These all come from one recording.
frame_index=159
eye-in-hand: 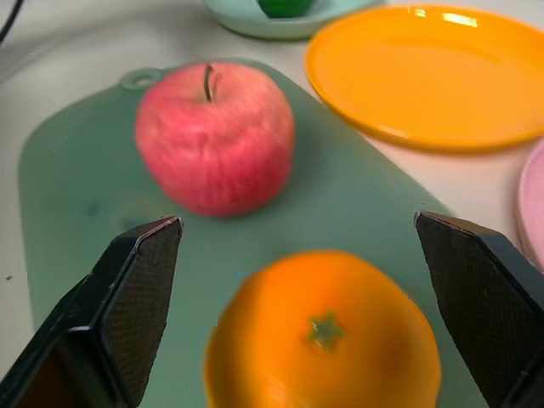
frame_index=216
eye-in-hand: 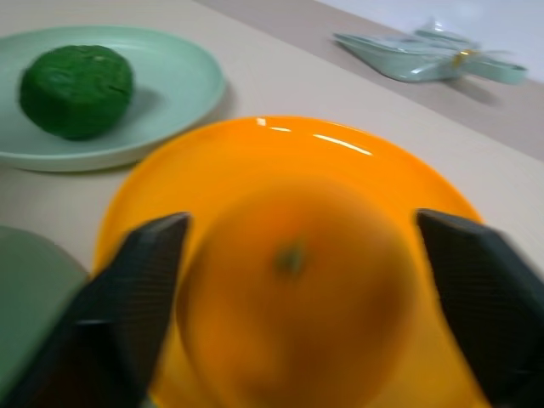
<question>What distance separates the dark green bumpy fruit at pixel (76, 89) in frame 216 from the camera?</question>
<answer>Roughly 196 millimetres.</answer>
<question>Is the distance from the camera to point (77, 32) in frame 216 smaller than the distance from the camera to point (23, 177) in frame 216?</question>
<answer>No.</answer>
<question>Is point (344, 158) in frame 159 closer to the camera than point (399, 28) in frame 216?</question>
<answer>Yes.</answer>
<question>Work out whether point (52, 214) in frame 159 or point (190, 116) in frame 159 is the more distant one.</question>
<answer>Point (52, 214) in frame 159.</answer>
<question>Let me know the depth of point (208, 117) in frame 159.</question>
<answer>Roughly 142 millimetres.</answer>
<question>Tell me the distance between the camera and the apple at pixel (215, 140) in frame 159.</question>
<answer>Roughly 142 millimetres.</answer>
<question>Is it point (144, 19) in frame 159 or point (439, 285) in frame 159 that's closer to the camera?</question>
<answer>Point (439, 285) in frame 159.</answer>
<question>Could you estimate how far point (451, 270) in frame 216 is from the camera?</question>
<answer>Roughly 82 millimetres.</answer>
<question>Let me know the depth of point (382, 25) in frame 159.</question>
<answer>Roughly 317 millimetres.</answer>
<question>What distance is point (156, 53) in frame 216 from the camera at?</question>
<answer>Roughly 297 millimetres.</answer>
